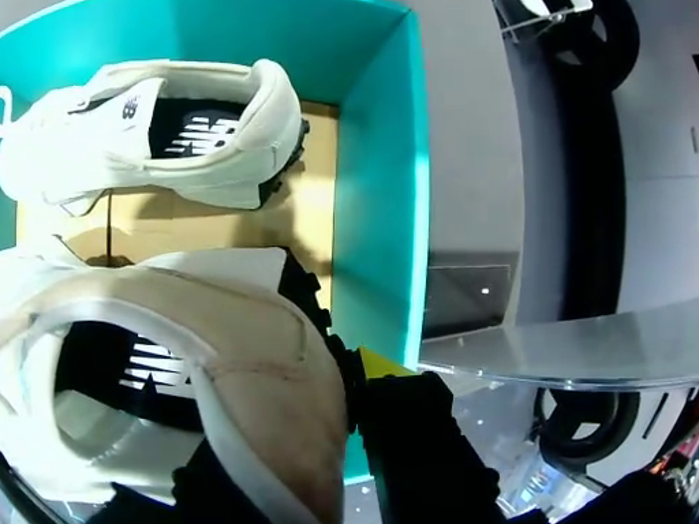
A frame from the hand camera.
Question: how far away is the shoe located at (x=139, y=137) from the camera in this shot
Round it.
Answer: The estimated depth of the shoe located at (x=139, y=137) from the camera is 12 cm.

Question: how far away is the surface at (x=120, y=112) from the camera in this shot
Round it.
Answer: The estimated depth of the surface at (x=120, y=112) from the camera is 11 cm.

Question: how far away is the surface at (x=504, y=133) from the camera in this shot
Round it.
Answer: The estimated depth of the surface at (x=504, y=133) from the camera is 34 cm.

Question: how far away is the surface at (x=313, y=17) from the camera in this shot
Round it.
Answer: The estimated depth of the surface at (x=313, y=17) from the camera is 13 cm.

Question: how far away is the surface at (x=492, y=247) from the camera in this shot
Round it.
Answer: The estimated depth of the surface at (x=492, y=247) from the camera is 34 cm.

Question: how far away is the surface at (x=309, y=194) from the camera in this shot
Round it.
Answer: The estimated depth of the surface at (x=309, y=194) from the camera is 25 cm.

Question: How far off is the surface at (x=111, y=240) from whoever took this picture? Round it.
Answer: Seen from the camera, the surface at (x=111, y=240) lies at a depth of 19 cm.

